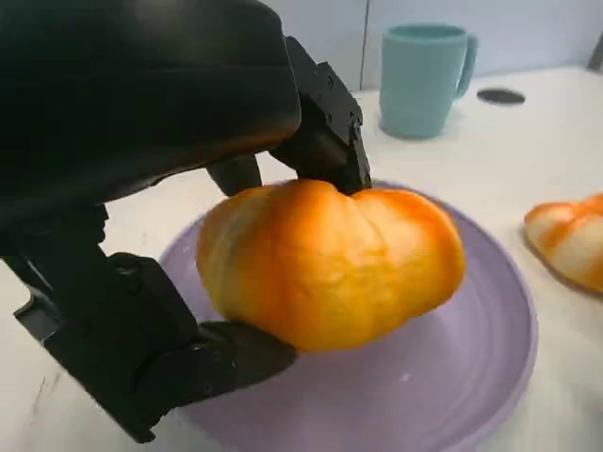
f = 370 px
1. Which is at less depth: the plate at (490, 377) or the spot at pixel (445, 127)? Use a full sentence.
Of the plate at (490, 377) and the spot at pixel (445, 127), nearest the camera position is the plate at (490, 377).
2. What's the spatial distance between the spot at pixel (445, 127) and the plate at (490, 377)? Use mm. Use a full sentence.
In the real scene, the spot at pixel (445, 127) and the plate at (490, 377) are separated by 276 millimetres, point to point.
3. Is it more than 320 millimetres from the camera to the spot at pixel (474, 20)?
yes
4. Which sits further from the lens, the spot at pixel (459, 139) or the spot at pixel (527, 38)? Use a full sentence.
Of the spot at pixel (527, 38) and the spot at pixel (459, 139), the one with the larger depth is the spot at pixel (527, 38).
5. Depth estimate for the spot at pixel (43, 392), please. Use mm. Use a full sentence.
From the viewpoint of this photo, the spot at pixel (43, 392) is 179 millimetres away.
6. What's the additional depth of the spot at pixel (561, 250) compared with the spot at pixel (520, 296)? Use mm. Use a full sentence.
Subtracting the depth of the spot at pixel (520, 296) from that of the spot at pixel (561, 250) gives 28 millimetres.
